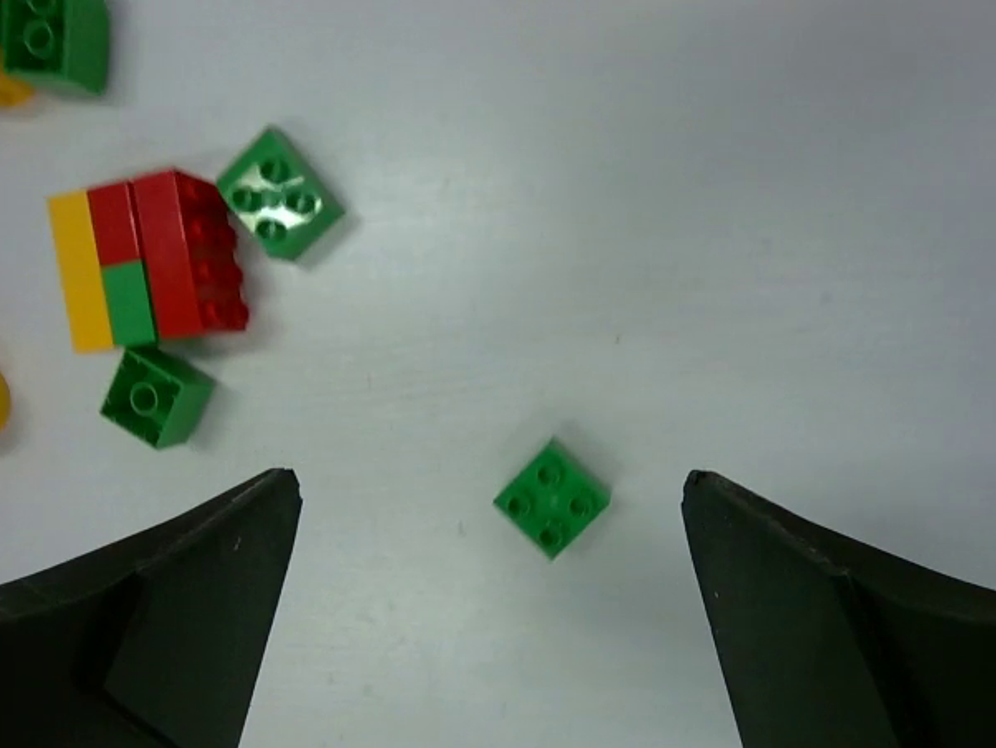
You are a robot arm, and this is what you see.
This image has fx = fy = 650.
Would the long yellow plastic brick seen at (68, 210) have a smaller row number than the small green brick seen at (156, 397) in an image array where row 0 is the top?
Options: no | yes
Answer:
yes
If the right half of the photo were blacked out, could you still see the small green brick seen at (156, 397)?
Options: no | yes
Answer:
yes
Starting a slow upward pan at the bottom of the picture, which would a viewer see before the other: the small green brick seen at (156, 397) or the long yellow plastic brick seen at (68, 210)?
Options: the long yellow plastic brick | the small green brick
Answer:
the small green brick
